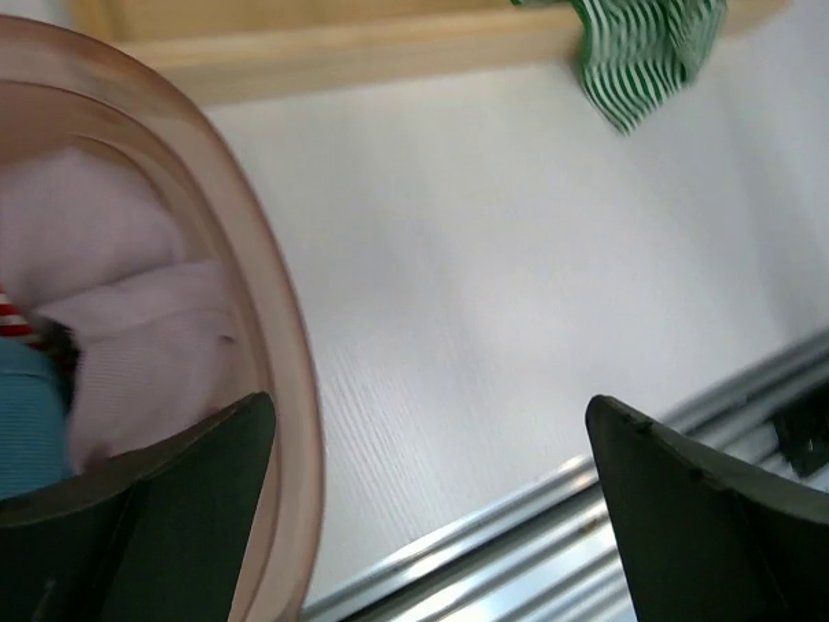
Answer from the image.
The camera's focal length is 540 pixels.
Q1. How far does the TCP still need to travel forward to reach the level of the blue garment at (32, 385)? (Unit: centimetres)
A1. 2.7cm

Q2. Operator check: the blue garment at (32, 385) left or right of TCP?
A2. Left

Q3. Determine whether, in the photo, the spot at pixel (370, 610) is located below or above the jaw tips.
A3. Below

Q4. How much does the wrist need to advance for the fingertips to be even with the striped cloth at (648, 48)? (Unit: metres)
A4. 0.371m

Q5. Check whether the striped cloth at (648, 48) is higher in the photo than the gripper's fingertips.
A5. Yes

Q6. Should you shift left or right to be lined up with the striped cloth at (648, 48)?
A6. Right

